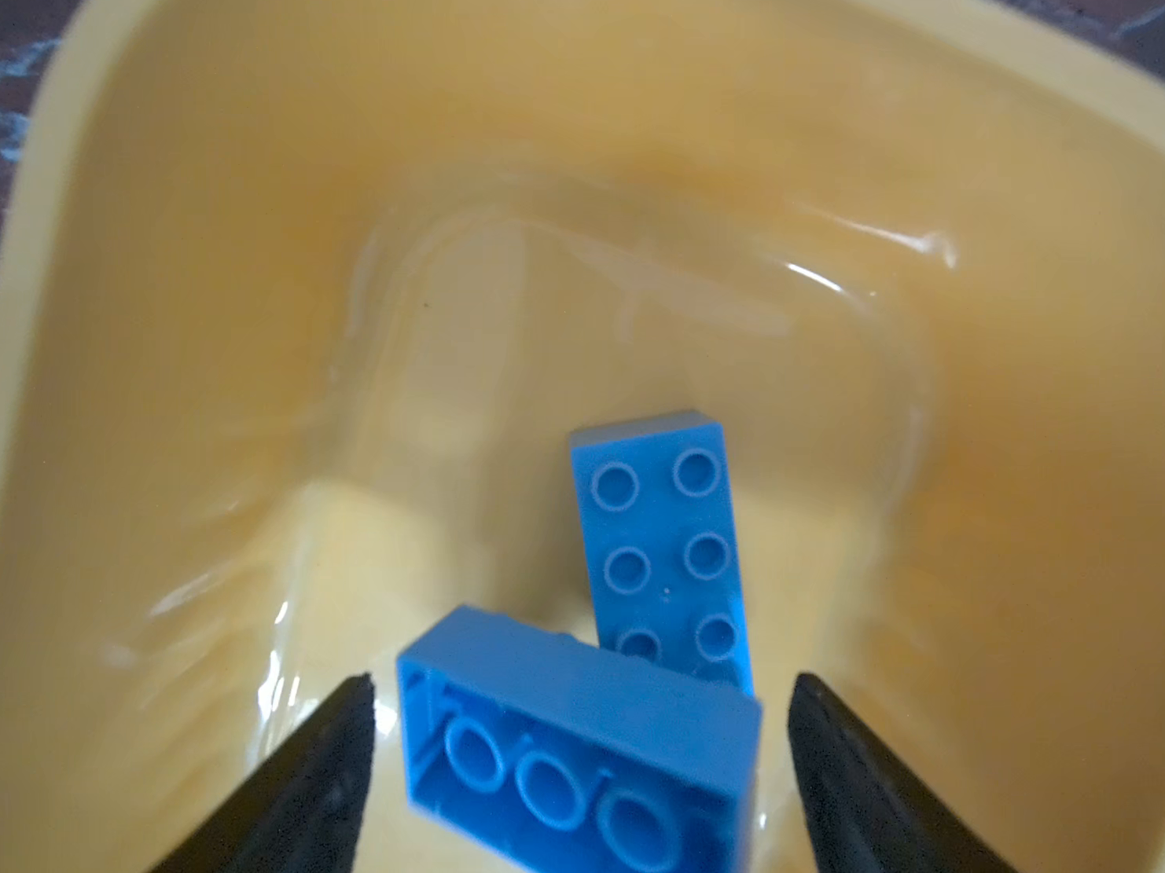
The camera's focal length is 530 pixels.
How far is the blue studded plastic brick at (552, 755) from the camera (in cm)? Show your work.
Actual size ≈ 6.3 cm
Edges: (401, 707), (748, 818)
Size in pixels = √((748 - 401)² + (818 - 707)²) = 364 px
Depth = focal length · actual size / size in pixels = 530 · 6.3 / 364 = 9.2 cm
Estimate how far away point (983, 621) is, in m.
0.103
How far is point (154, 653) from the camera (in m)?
0.097
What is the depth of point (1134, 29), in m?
0.124
